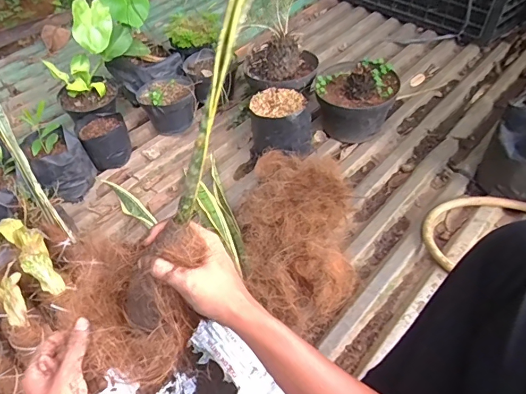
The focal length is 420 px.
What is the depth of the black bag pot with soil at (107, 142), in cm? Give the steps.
Opposite edges: (93, 114), (116, 168)
True size ≈ 16.8 cm
Size in the image = sqrt((116 - 93)^2 + (168 - 114)^2) = 59 px
Depth = focal length * true size / size in the image = 420 * 16.8 / 59 = 119.6 cm
